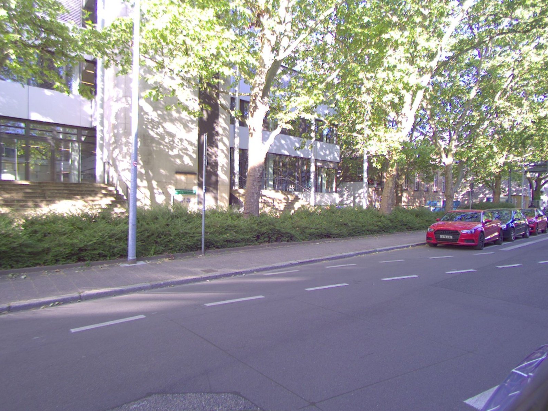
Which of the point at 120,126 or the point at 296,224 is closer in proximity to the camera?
the point at 296,224

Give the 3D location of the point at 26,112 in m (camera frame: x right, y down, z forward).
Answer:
(-12.79, -4.61, 16.67)

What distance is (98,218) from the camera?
28.0ft

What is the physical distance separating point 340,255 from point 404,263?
1825 millimetres

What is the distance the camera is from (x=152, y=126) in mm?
16455

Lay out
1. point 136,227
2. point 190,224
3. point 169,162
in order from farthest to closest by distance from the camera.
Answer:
point 169,162, point 190,224, point 136,227

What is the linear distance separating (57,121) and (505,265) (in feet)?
67.0

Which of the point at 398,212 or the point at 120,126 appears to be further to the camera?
the point at 398,212

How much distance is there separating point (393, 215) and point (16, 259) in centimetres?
1522

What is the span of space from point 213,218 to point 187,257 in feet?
7.30

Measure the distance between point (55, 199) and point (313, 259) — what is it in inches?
411

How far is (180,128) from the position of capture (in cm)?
1753

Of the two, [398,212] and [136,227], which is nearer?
[136,227]

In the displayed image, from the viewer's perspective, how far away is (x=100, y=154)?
15.7 m

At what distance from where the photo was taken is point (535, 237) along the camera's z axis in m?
17.1

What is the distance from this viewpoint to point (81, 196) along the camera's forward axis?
1380cm

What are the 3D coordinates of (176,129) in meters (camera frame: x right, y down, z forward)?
(-5.08, -3.80, 17.33)

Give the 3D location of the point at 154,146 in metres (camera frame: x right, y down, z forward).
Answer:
(-5.94, -2.81, 16.53)

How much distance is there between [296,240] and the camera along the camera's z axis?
1192 centimetres

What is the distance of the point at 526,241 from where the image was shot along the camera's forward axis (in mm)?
15259

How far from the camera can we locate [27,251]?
6.66 metres

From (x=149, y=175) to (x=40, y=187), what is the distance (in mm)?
4706

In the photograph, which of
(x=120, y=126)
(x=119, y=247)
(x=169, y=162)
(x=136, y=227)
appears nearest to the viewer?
(x=119, y=247)
